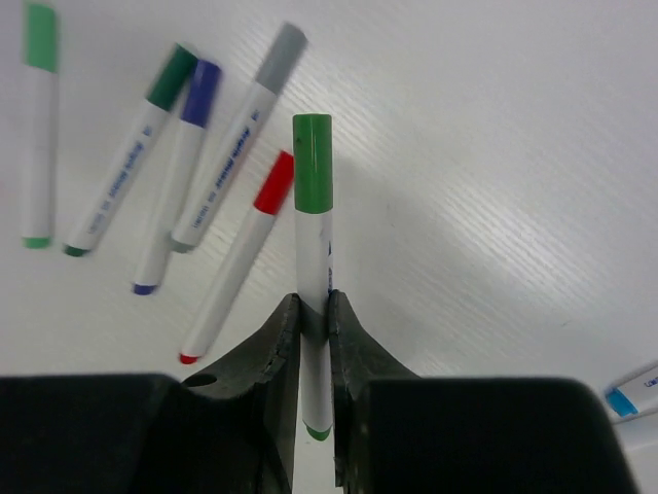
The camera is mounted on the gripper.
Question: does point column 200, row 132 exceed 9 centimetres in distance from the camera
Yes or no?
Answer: yes

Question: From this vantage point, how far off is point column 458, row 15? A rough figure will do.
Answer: ~18 centimetres

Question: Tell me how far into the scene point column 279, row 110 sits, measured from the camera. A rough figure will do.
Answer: ~20 centimetres

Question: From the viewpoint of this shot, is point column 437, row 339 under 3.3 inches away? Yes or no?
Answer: no

